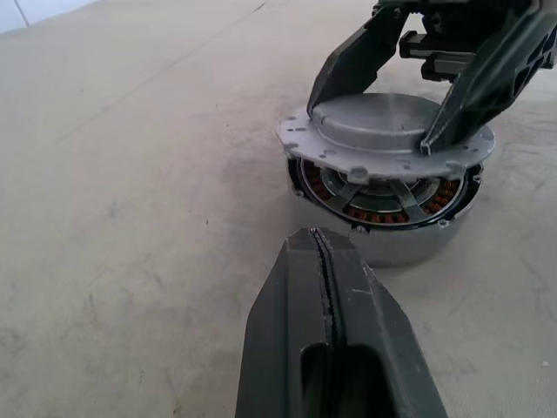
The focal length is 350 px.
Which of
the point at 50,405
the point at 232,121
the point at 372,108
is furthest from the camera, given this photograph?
the point at 232,121

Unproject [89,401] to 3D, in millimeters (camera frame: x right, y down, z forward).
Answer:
(-58, 59, 104)

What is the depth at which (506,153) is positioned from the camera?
0.661 feet

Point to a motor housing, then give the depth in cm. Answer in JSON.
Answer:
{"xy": [392, 219], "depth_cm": 12.8}

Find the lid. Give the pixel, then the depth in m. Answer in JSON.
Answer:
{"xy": [387, 131], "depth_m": 0.124}

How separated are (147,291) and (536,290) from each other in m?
0.15

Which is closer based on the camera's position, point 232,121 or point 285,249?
point 285,249

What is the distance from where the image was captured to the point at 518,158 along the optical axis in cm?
19.7

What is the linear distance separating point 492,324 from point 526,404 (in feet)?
0.09

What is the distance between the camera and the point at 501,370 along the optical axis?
0.11m

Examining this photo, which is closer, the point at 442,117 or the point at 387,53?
the point at 442,117

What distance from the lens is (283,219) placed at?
0.15m

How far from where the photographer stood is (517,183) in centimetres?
17.9

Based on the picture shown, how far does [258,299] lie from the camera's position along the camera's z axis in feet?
0.23

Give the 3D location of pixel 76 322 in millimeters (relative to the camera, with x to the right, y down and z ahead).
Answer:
(-75, 42, 125)

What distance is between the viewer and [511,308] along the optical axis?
0.13 m

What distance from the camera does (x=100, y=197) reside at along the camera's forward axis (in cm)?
18.5

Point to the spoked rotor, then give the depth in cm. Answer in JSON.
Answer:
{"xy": [383, 192], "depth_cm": 13.3}

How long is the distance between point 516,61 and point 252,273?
0.399 feet

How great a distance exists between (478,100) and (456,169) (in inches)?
0.98
